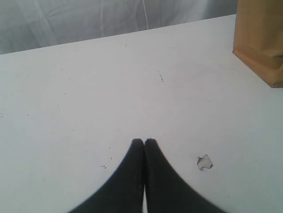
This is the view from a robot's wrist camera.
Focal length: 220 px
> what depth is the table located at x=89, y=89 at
I'd say 45.8 centimetres.
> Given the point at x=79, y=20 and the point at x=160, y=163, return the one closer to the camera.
The point at x=160, y=163 sits closer.
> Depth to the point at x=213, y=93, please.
Depth: 40.3 centimetres.
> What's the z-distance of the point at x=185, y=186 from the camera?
I'd say 7.4 centimetres.
